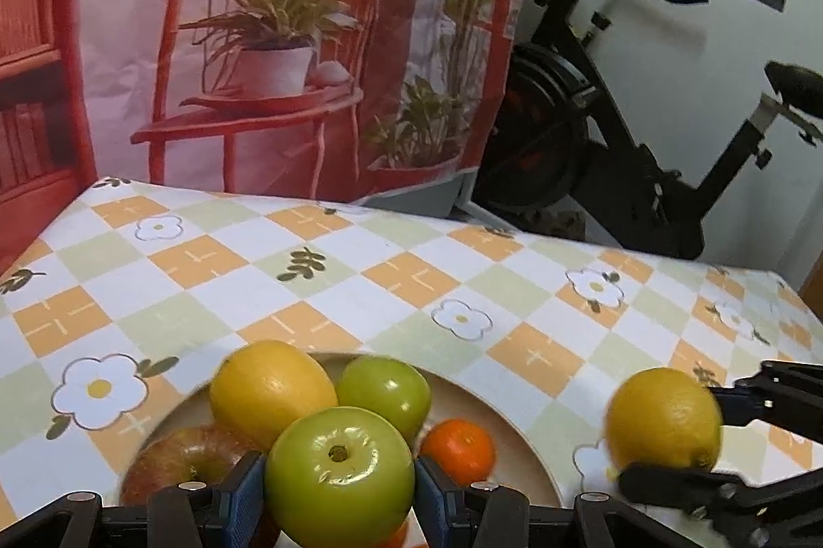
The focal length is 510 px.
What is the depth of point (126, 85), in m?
0.570
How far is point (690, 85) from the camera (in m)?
1.039
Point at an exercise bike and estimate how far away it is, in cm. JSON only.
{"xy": [541, 155], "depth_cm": 125.1}
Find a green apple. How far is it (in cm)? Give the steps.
Location: (340, 468)
Endpoints: (276, 521), (404, 440)
Apparent span = √((404 - 276)² + (521 - 440)²) = 151 px
True span ≈ 4.4 cm
Distance from the camera = focal length · true span / apparent span = 510 · 4.4 / 151 = 14.9 cm
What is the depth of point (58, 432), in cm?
23.7
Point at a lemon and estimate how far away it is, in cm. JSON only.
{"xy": [661, 419], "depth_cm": 17.5}
